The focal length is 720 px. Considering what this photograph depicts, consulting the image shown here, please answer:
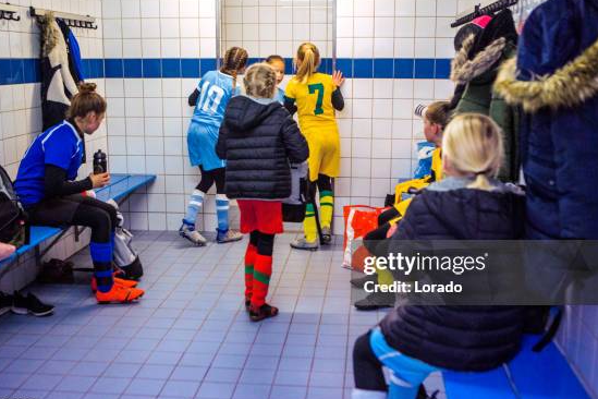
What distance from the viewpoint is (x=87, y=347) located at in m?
4.08

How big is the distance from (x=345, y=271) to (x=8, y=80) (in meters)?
2.75

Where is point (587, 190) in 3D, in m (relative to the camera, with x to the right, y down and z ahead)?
(0.90, -0.03, 2.24)

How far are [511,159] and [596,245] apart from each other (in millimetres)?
785

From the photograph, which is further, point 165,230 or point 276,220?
point 165,230

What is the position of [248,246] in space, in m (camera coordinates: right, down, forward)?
(-0.32, 0.30, 4.55)

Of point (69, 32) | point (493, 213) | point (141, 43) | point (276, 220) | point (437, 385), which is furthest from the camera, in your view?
point (141, 43)

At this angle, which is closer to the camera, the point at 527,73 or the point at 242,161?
the point at 527,73

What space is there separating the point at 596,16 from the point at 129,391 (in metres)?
2.66

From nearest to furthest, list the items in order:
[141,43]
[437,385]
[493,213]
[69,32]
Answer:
[493,213] → [437,385] → [69,32] → [141,43]

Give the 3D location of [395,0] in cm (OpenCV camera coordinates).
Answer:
(81, -167, 603)

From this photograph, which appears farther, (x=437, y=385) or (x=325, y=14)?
(x=325, y=14)

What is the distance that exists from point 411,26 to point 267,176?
2562mm

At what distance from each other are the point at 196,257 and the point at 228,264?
340mm

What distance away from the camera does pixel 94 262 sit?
472 cm

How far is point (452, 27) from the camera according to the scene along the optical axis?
5825 millimetres

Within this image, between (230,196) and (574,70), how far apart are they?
2.44m

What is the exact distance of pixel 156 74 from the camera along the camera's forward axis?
6363mm

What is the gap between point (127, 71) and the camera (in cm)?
639

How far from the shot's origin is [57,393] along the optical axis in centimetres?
352

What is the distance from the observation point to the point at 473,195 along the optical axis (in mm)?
2352

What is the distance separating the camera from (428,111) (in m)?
3.80

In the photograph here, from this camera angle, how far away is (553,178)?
232 cm
